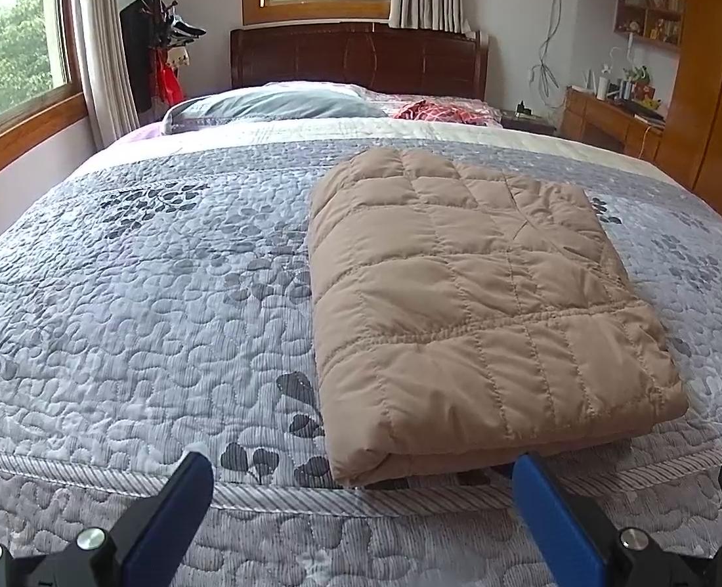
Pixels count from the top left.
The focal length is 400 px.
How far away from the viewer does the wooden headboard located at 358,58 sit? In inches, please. The wooden headboard located at 358,58 sits about 98.1 in away.
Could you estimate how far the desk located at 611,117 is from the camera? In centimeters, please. Somewhere near 215.7 cm.
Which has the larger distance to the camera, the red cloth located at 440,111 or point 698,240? The red cloth located at 440,111, by depth.
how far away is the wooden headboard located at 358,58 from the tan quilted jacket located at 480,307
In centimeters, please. About 282.7 cm.
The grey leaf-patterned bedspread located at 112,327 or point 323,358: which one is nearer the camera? That would be point 323,358.
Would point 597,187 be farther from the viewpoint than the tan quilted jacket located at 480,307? yes
